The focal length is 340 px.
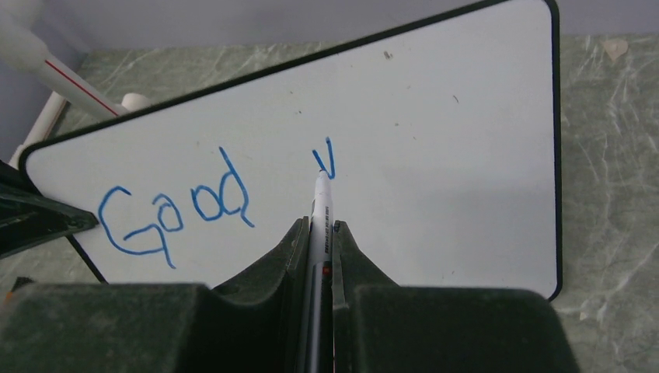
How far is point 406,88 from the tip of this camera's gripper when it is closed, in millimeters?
145

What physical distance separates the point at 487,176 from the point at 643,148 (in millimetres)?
266

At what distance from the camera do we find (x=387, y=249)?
0.305 metres

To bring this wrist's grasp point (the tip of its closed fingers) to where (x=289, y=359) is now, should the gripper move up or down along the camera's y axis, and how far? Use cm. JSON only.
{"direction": "down", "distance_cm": 2.3}

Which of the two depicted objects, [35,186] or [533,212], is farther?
[533,212]

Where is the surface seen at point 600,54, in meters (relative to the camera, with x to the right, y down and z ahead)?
(0.365, -0.180, 0.460)

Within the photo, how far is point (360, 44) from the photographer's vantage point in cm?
24.0

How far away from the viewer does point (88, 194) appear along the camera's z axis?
27.1 centimetres

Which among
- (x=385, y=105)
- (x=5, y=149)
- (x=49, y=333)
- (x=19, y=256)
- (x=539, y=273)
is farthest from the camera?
(x=5, y=149)

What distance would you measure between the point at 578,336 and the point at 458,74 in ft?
0.988

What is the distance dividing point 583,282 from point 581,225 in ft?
0.210

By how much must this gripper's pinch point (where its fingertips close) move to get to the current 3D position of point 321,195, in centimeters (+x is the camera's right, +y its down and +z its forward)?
(-0.1, -1.4, 1.4)

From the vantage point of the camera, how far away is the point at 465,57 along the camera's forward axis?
242 millimetres

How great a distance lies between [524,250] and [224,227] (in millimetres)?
281

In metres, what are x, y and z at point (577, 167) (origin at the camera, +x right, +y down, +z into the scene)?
(0.295, -0.021, 0.408)

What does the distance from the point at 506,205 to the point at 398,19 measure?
35.0 centimetres

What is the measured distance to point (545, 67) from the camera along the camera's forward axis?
0.837 feet

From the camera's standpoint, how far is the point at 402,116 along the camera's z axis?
0.837 feet

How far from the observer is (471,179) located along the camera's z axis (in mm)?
287

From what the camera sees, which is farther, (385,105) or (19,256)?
(19,256)

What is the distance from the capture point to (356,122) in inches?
10.10

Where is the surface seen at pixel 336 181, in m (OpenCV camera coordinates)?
(0.000, -0.003, 0.275)

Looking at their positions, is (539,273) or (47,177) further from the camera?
(539,273)

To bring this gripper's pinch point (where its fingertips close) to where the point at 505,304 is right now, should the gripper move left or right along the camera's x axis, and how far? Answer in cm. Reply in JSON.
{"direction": "right", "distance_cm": 2.3}

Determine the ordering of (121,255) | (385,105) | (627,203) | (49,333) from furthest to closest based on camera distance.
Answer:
(627,203), (121,255), (385,105), (49,333)

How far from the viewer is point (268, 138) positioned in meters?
0.260

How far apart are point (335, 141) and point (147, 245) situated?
0.187 metres
